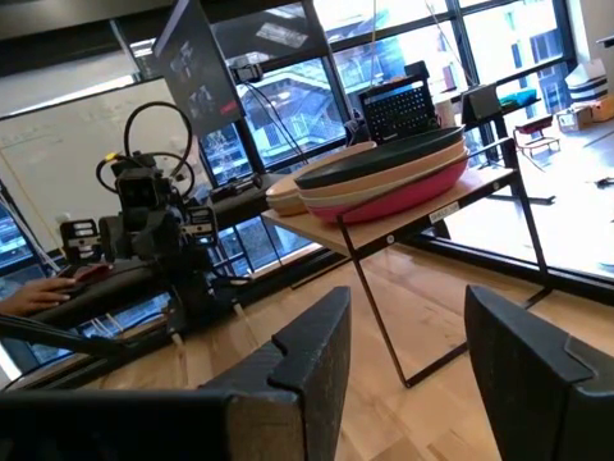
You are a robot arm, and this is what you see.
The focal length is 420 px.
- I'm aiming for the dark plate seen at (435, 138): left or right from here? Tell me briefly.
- The dark plate seen at (435, 138)? right.
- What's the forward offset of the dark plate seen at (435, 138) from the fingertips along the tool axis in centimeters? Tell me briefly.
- Approximately 30.8 cm.
